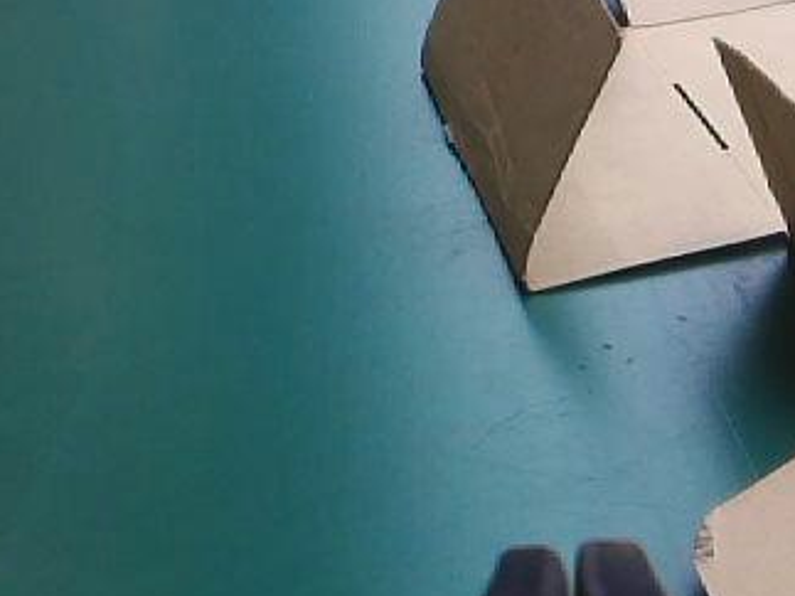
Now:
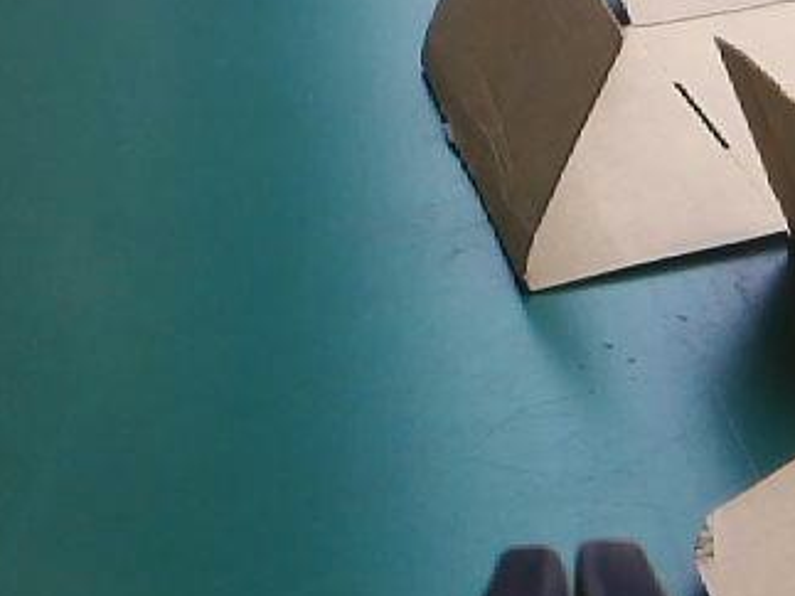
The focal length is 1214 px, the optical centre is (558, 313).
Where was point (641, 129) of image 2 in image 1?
[640, 130]
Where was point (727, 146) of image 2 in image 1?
[726, 147]
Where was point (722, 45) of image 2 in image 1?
[721, 46]
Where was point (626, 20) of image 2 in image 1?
[625, 22]
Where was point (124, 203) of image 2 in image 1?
[124, 204]
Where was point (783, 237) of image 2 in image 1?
[782, 238]
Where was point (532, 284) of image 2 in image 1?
[532, 285]
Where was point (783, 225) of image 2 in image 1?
[782, 225]
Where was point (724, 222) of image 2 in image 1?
[724, 223]
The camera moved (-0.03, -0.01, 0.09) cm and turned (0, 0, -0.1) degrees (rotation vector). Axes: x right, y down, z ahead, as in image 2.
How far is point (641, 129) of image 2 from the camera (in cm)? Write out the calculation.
In image 1: (640, 130)
Lens distortion: small
Corrected for the turn = (640, 130) rotated by (0, 0, 0.1) degrees = (640, 130)
Shift in x = 640 - 641 = -1 px, too small to triangulate
Depth by eye ≈ 51.5 cm
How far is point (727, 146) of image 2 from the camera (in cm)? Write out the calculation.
In image 1: (726, 147)
Lens distortion: small
Corrected for the turn = (726, 147) rotated by (0, 0, 0.1) degrees = (726, 147)
Shift in x = 726 - 727 = -1 px, too small to triangulate
Depth by eye ≈ 50.3 cm
